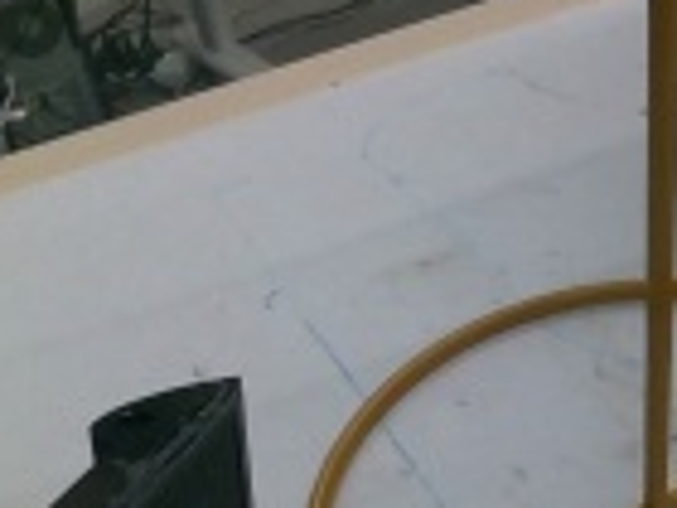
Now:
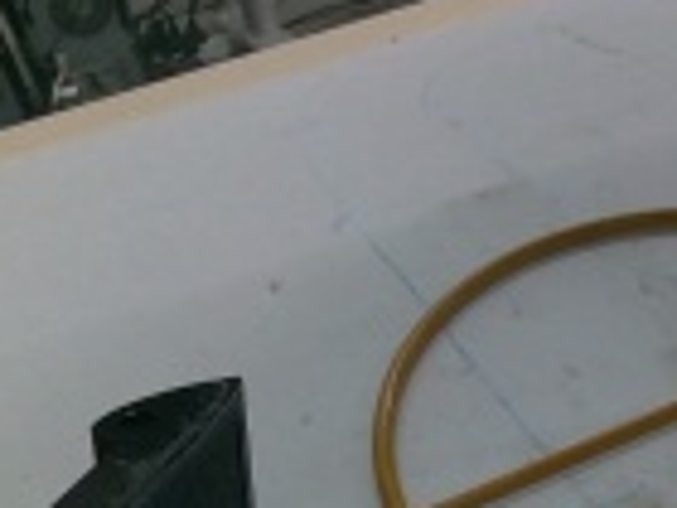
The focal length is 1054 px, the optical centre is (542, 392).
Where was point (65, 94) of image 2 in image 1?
[13, 117]
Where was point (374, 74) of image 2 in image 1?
[312, 125]
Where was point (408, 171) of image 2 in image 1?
[346, 237]
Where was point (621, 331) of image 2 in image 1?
[573, 423]
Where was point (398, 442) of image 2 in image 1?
out of view
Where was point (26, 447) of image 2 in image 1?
out of view
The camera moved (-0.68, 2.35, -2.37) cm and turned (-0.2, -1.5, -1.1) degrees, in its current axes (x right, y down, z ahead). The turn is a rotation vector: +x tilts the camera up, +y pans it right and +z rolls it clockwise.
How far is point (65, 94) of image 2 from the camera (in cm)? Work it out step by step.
Match in image 1: (13, 117)
Lens distortion: small
Corrected for the turn = (13, 117) rotated by (0.2, 1.5, 1.1) degrees = (52, 107)
Shift in x = 52 - 65 = -13 px
Pixels from centre = 52 - 542 = -490 px
Depth = (focal length * move right - pixels from centre * move ahead) / shift = (1054 * (-0.68) - (-490) * (-2.37)) / (-13) = (-716.72 - 1161.3) / (-13) = -1878.02 / (-13) = 144.5 cm
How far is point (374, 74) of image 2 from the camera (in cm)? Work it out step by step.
Match in image 1: (312, 125)
Lens distortion: small
Corrected for the turn = (312, 125) rotated by (0.2, 1.5, 1.1) degrees = (346, 118)
Shift in y = 118 - 74 = 44 px
Pixels from centre = 118 - 392 = -274 px
Depth = (focal length * move down - pixels from centre * move ahead) / shift = (1054 * 2.35 - (-274) * (-2.37)) / 44 = (2476.9 - 649.38) / 44 = 1827.52 / 44 = 41.5 cm
